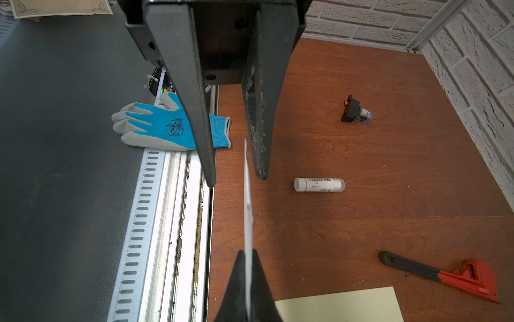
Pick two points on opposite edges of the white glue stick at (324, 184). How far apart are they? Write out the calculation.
Physical size ≈ 10.4 cm
Endpoints: (294, 184), (344, 185)
Size in pixels = √((344 − 294)² + (185 − 184)²) = 50 px
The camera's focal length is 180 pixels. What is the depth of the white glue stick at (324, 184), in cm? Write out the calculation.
Distance from the camera = focal length × physical size ÷ size in pixels = 180 × 10.4 ÷ 50 = 37.4 cm
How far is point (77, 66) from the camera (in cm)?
40.6
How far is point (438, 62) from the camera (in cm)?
62.0
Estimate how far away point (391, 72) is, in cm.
57.2
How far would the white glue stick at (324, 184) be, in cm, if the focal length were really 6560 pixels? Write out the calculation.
Distance from the camera = focal length × physical size ÷ size in pixels = 6560 × 10.4 ÷ 50 = 1364.5 cm
